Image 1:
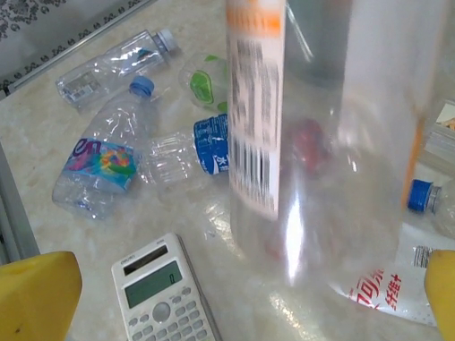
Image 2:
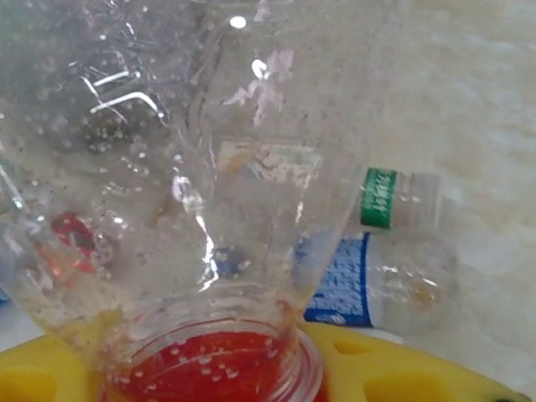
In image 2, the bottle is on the right.
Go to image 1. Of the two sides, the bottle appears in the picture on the left.
